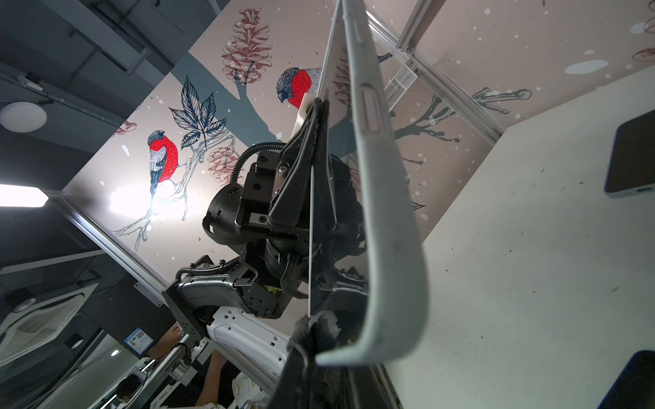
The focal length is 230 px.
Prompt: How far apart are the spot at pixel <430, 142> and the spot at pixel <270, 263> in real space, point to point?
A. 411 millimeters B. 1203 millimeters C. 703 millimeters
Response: C.

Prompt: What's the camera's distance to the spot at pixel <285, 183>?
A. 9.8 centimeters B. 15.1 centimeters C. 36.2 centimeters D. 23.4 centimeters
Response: B.

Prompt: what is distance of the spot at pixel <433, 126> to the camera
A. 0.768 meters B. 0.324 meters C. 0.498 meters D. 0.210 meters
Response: A.

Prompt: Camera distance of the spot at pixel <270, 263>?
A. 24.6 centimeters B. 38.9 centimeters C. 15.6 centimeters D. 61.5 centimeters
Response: A.

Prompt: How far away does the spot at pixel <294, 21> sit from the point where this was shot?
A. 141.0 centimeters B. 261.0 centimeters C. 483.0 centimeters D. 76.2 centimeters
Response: D.

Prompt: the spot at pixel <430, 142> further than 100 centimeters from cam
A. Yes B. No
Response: B.

